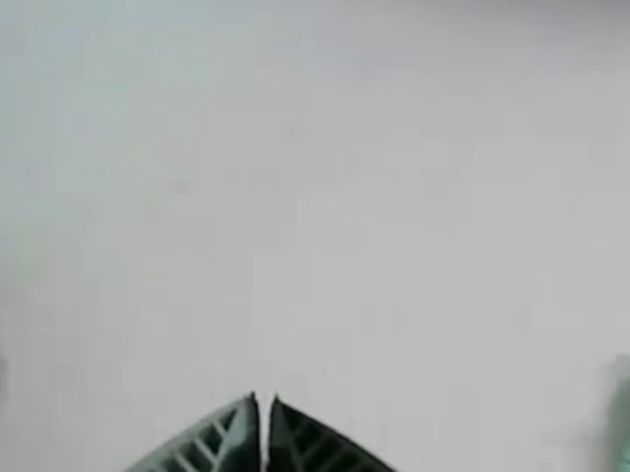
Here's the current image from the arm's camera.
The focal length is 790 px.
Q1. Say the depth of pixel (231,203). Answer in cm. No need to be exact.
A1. Estimated at 40 centimetres.

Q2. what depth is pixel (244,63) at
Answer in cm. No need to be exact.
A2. It's about 42 centimetres away.

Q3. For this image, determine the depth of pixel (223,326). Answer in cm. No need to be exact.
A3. Its depth is about 38 centimetres.

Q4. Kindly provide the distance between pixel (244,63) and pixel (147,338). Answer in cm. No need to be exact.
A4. approx 15 centimetres

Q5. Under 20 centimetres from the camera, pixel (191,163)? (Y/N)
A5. N

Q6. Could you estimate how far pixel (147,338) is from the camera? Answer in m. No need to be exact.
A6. About 0.38 metres from the camera.

